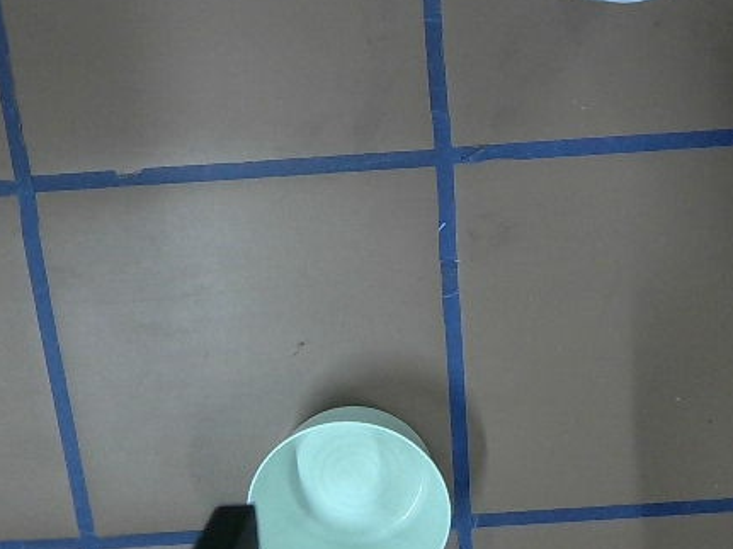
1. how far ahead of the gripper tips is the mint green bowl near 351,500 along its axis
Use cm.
Around 32.9 cm forward.
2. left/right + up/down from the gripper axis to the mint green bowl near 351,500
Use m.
It's 0.067 m to the left and 0.150 m down in the gripper's frame.
